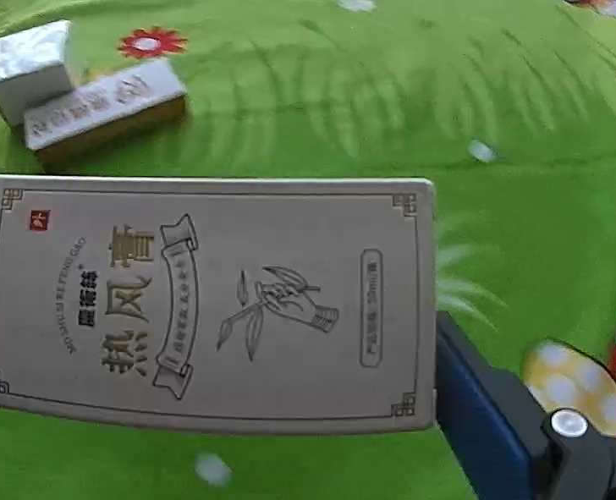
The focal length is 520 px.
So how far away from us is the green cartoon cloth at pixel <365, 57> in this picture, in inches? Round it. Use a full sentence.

The green cartoon cloth at pixel <365, 57> has a depth from the camera of 10 in.

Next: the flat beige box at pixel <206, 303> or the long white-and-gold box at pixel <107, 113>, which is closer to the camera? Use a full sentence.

Weighing the flat beige box at pixel <206, 303> against the long white-and-gold box at pixel <107, 113> for camera distance, the nearer is the flat beige box.

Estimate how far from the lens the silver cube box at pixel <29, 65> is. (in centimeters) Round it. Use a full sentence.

From where the picture was taken, the silver cube box at pixel <29, 65> is about 22 cm away.

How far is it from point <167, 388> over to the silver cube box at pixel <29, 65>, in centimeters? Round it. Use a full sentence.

The segment joining point <167, 388> and the silver cube box at pixel <29, 65> has a length of 20 cm.

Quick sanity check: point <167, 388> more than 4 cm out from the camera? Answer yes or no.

Yes.

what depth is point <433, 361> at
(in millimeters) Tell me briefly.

The z-distance from the camera to point <433, 361> is 99 mm.

